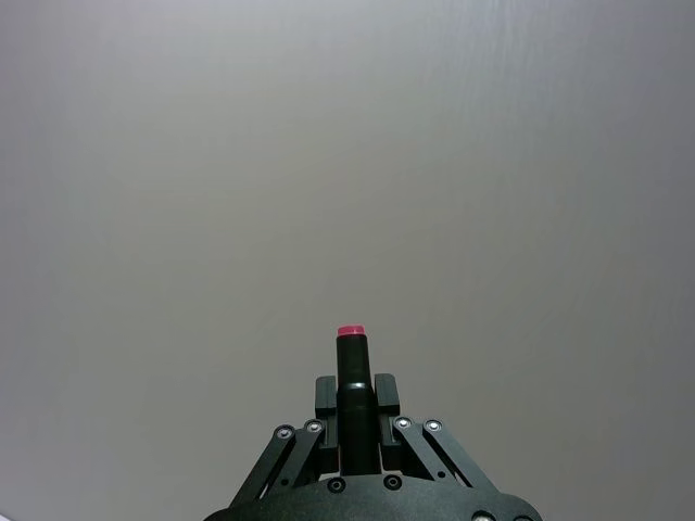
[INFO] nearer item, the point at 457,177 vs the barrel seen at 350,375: The barrel seen at 350,375.
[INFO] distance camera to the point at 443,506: 9.6 centimetres.
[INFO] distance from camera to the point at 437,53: 33.2 centimetres.
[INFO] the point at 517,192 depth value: 30.4 centimetres.
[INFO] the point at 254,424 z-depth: 38.3 centimetres.
